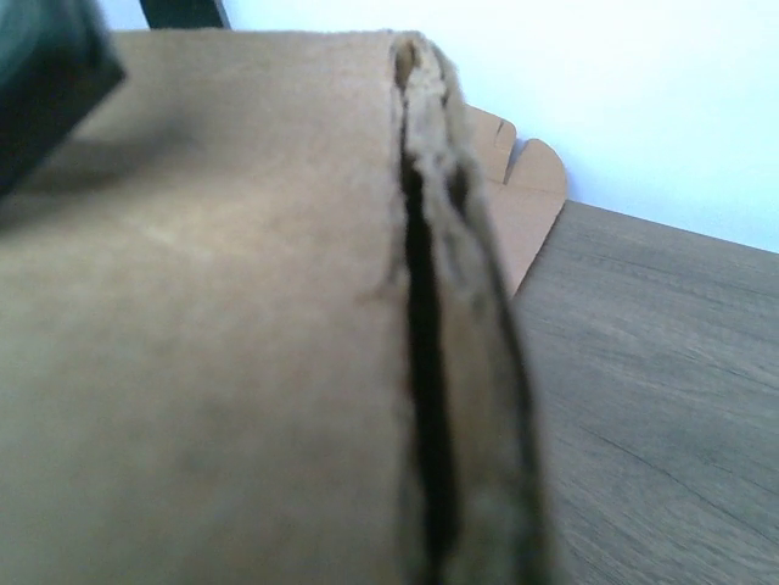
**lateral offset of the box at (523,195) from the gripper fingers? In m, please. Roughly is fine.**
Right 0.12 meters

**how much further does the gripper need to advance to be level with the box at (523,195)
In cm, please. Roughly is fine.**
36 centimeters

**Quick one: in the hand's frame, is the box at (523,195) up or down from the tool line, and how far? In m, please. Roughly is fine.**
Down 0.03 meters

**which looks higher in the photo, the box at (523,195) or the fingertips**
The box at (523,195)

